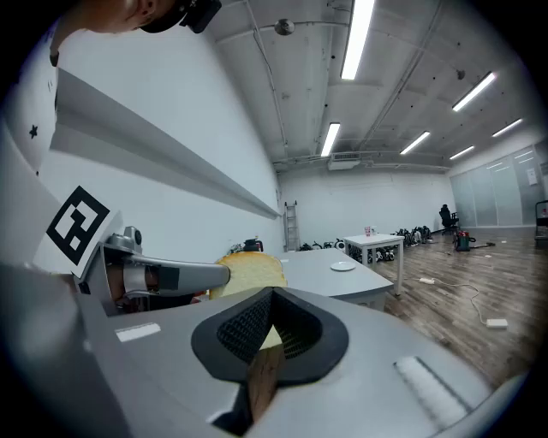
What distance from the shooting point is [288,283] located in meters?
0.635

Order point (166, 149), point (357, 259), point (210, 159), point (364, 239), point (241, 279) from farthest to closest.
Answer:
1. point (357, 259)
2. point (364, 239)
3. point (210, 159)
4. point (166, 149)
5. point (241, 279)

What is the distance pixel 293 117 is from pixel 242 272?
9.960ft

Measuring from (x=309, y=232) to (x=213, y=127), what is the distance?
3.837 meters

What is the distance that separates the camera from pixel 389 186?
3.587 metres

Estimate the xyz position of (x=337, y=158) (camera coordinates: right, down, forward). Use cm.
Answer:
(191.9, -188.2, 349.8)

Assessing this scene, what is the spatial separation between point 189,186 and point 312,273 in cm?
93.4

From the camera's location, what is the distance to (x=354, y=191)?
3.879 metres

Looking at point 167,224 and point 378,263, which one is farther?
point 378,263

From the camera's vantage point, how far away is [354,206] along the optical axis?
3841mm

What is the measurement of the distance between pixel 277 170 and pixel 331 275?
4.186 metres

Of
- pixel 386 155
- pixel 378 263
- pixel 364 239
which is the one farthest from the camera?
pixel 386 155

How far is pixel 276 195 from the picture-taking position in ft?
12.217

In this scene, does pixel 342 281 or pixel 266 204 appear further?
pixel 266 204

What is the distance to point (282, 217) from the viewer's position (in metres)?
4.316

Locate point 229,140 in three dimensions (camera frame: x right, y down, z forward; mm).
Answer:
(-402, -717, 1022)

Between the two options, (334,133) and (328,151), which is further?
(328,151)

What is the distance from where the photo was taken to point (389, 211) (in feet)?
11.584

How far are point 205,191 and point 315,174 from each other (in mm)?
4100

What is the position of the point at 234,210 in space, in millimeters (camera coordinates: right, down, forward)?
(-420, -107, 1305)

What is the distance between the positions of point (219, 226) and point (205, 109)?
2.911 ft

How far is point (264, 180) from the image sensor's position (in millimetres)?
2292

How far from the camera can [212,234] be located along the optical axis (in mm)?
909
